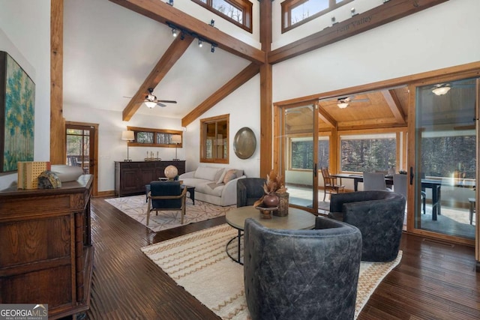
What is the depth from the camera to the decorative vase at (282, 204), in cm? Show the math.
Opposite edges: (282, 192), (280, 216)
Real size across the line of sight ≈ 29.6 cm
Size in the image = √((282 - 280)² + (216 - 192)²) = 24 px
Focal length ≈ 220 px
Distance from the camera = focal length · real size / size in the image = 220 · 29.6 / 24 = 271.3 cm
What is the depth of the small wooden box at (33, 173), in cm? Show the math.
Opposite edges: (17, 169), (50, 169)
Real size across the line of sight ≈ 23.5 cm
Size in the image = 50 - 17 = 33 px
Distance from the camera = focal length · real size / size in the image = 220 · 23.5 / 33 = 156.7 cm
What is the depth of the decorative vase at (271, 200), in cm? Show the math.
Opposite edges: (262, 200), (278, 200)
Real size across the line of sight ≈ 18.9 cm
Size in the image = 278 - 262 = 16 px
Distance from the camera = focal length · real size / size in the image = 220 · 18.9 / 16 = 259.9 cm
